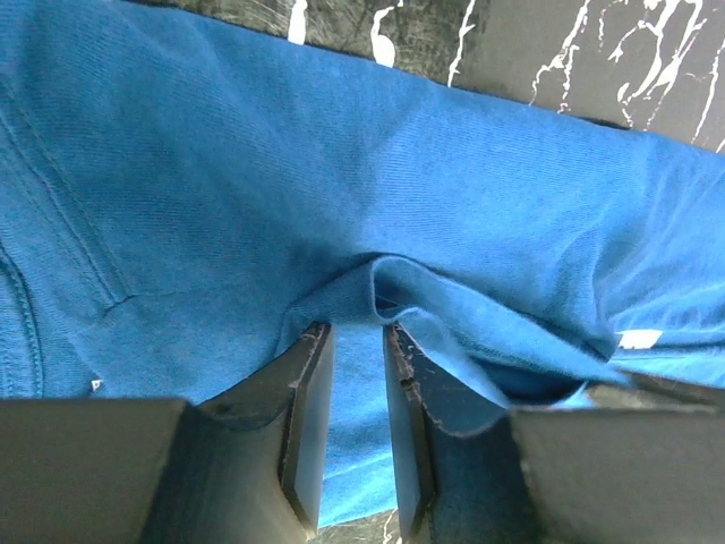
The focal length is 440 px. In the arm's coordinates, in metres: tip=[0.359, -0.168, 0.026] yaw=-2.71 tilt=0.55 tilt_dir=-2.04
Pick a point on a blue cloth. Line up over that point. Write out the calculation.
Blue cloth: pixel (218, 186)
Spot straight below the gripper: (358, 333)
Gap right in the image ~ -0.037 m
Gap up in the image ~ 0.056 m
Image right, in the arm's axes = (cos(yaw), sin(yaw)) = (cos(-2.71), sin(-2.71)) = (-0.908, -0.418)
Image up, in the arm's axes = (-sin(yaw), cos(yaw)) = (0.418, -0.908)
Move = gap right * image right + gap up * image up = -0.037 * (-0.908, -0.418) + 0.056 * (0.418, -0.908) = (0.057, -0.035) m
New position = tip + move = (0.359, -0.168) + (0.057, -0.035) = (0.416, -0.203) m
Distance to move = sqrt(0.057**2 + (-0.035)**2) = 0.067 m
Already lined up (within 0.02 m)? 0.067 >= 0.02, so no
